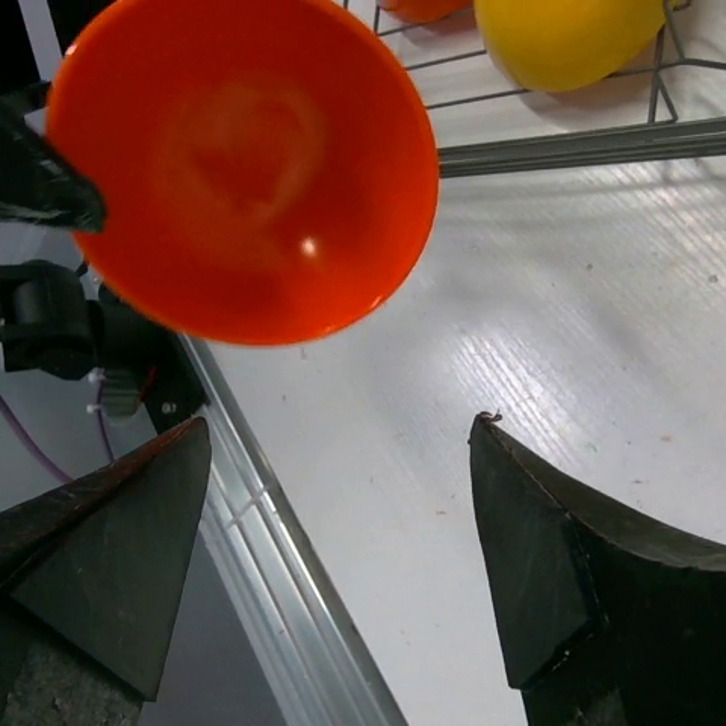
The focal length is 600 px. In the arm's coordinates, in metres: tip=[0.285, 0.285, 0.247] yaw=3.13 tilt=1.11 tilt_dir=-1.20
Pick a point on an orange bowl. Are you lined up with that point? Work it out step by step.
Orange bowl: at (250, 136)
Where the gripper would land if lowered straight down: (600, 429)
Offset right in the image ≈ -0.037 m
Offset up in the image ≈ 0.091 m
Image right, in the arm's axes = (cos(yaw), sin(yaw)) = (cos(3.13), sin(3.13)) = (-1.000, 0.012)
Image up, in the arm's axes = (-sin(yaw), cos(yaw)) = (-0.012, -1.000)
Move = offset right × image right + offset up × image up = -0.037 × (-1.000, 0.012) + 0.091 × (-0.012, -1.000) = (0.036, -0.091) m
New position = tip + move = (0.285, 0.285) + (0.036, -0.091) = (0.321, 0.194) m
Distance to move = √(0.036² + (-0.091)²) = 0.098 m
Lined up (within 0.02 m)? 0.098 ≥ 0.02, so no
